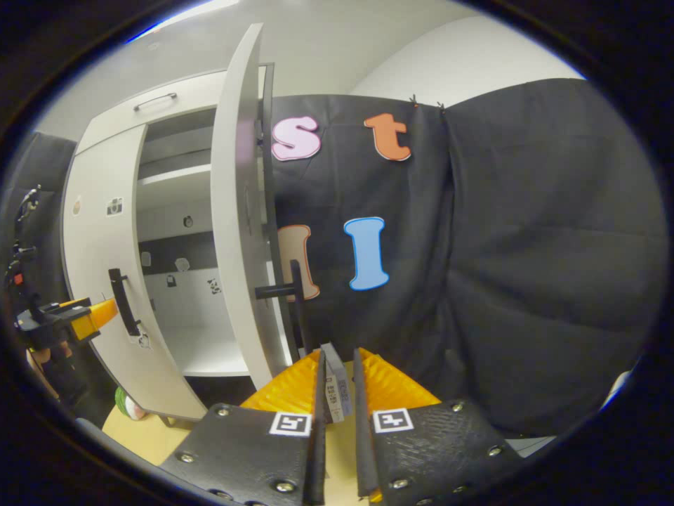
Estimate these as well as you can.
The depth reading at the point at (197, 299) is 53.9 centimetres.
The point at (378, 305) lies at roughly 86.1 centimetres from the camera.
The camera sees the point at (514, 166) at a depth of 54.7 centimetres.
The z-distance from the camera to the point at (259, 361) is 12.9 centimetres.
